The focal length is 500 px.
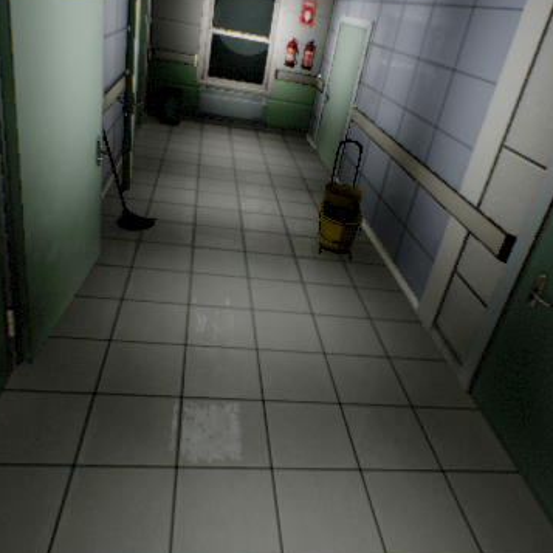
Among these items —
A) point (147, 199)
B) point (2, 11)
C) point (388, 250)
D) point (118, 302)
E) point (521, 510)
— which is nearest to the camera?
point (2, 11)

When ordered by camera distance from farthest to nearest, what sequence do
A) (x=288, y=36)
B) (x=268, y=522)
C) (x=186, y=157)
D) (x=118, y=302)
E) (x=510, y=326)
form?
(x=288, y=36) > (x=186, y=157) > (x=118, y=302) > (x=510, y=326) > (x=268, y=522)

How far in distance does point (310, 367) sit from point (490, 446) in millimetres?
1229

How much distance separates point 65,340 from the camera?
130 inches

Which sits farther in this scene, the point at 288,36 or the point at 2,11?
the point at 288,36

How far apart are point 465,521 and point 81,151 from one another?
126 inches

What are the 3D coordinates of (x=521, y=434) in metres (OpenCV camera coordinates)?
(1.46, 0.93, 2.97)

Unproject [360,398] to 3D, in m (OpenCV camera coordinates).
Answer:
(0.55, 0.80, 3.30)

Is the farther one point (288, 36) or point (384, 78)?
point (288, 36)

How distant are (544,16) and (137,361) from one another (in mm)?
3370

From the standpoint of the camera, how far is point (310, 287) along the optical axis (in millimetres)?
4459

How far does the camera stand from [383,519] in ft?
8.40

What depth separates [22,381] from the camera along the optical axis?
2939mm

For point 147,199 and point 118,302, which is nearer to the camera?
point 118,302

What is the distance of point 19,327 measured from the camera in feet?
9.52

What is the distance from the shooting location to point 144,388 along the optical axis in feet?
10.0

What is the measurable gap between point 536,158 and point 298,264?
7.73 ft

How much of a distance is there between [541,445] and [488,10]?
308 centimetres

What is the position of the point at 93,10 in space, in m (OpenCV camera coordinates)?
(-1.18, -1.72, 3.13)

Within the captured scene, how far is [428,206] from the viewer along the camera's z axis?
4353mm

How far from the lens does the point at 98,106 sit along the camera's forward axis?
140 inches

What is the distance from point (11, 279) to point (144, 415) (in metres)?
1.05

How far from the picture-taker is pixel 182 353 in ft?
11.1
